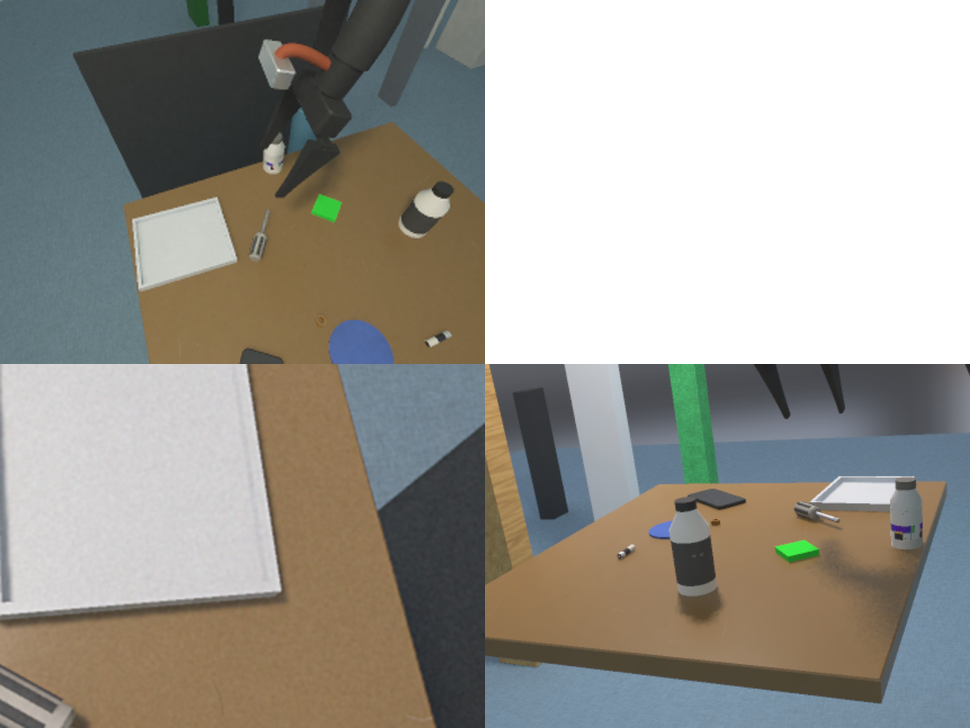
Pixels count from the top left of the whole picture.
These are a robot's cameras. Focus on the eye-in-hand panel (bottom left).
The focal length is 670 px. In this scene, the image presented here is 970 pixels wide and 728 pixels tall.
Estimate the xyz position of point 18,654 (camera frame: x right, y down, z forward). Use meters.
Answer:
(-0.119, 0.058, 0.344)

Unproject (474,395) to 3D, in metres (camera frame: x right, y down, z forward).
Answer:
(0.451, -0.295, 1.398)

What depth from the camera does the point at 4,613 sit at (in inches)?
13.18

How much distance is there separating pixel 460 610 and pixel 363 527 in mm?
568

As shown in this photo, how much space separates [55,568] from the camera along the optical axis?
0.358m

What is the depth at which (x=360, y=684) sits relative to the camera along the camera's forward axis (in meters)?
0.380

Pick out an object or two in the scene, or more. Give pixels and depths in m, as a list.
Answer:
- tray [120, 456]: 0.385 m
- screwdriver [43, 721]: 0.314 m

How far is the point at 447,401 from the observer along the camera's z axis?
1.382 meters

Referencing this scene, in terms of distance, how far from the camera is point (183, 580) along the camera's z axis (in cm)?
37.2

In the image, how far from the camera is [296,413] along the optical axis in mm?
421

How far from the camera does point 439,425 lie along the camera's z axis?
136.3cm

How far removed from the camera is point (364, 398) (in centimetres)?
134.5
